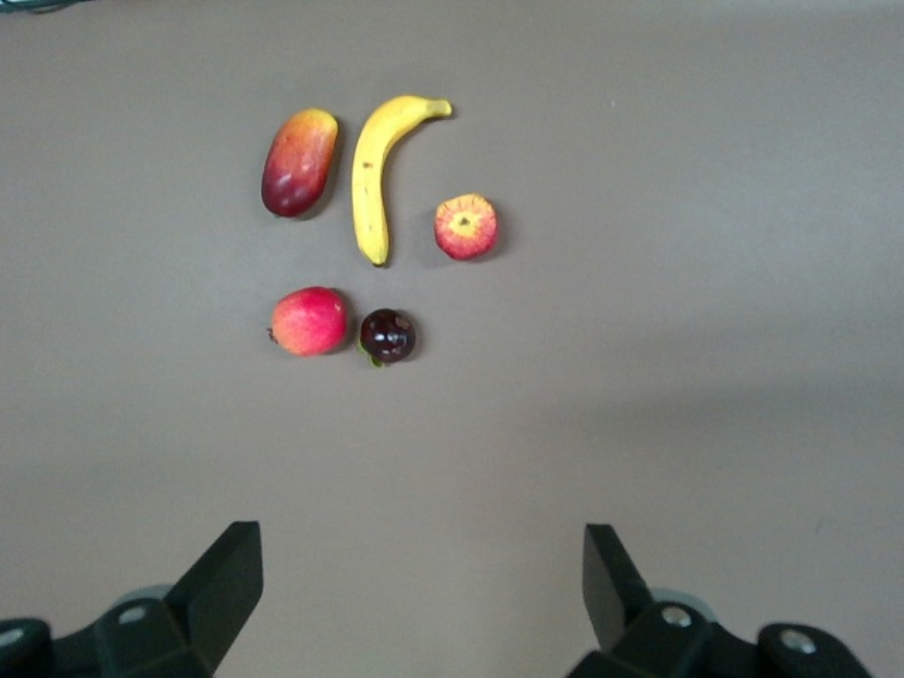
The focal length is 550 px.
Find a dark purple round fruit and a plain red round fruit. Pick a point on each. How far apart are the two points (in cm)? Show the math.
Dark purple round fruit: at (387, 338), depth ≈ 58.4 cm
Plain red round fruit: at (308, 325), depth ≈ 57.6 cm
Gap in the image plane ≈ 8.3 cm
Depth gap = 58.4 − 57.6 = 0.8 cm
Total distance = √(gap in the image plane² + depth gap²) = √(8.3² + 0.8²) = 8.3 cm
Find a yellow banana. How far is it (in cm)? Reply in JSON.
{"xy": [397, 116], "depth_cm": 58.2}
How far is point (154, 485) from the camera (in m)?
0.673
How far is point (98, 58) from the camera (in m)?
0.630
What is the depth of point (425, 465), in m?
0.645
